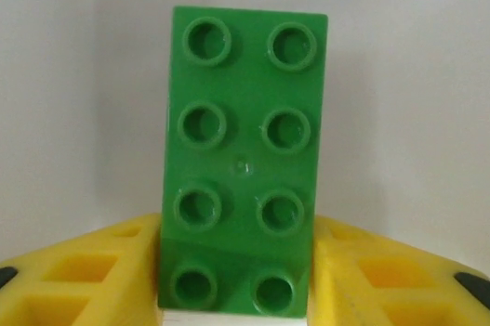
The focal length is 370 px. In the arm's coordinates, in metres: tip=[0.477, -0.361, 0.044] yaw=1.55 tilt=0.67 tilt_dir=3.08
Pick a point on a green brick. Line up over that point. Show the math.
Green brick: pixel (242, 150)
Spot straight below the gripper: (234, 233)
Offset right in the image ≈ 0.001 m
Offset up in the image ≈ 0.020 m
Image right, in the arm's axes = (cos(yaw), sin(yaw)) = (cos(1.55), sin(1.55)) = (0.021, 1.000)
Image up, in the arm's axes = (-sin(yaw), cos(yaw)) = (-1.000, 0.021)
Move = offset right * image right + offset up * image up = 0.001 * (0.021, 1.000) + 0.020 * (-1.000, 0.021) = (-0.020, 0.001) m
Target = tip + move = (0.477, -0.361) + (-0.020, 0.001) = (0.457, -0.360) m
Length of the move = sqrt((-0.020)^2 + 0.001^2) = 0.02002 m
Lined up before the move (within 0.02 m)? 0.02002 >= 0.02, so no
